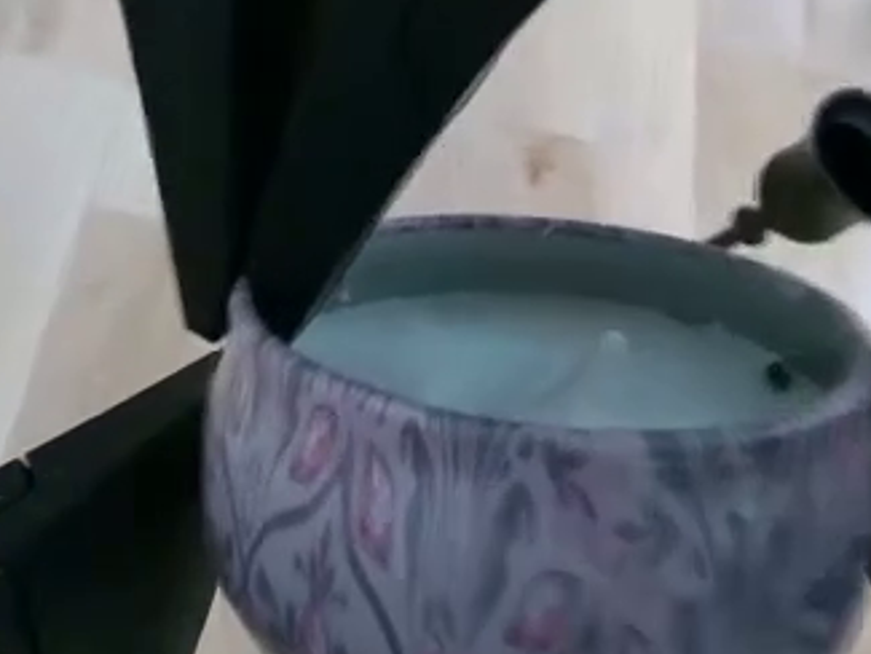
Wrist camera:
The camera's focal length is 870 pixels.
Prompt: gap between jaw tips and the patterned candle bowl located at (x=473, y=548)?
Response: about 5.1 centimetres

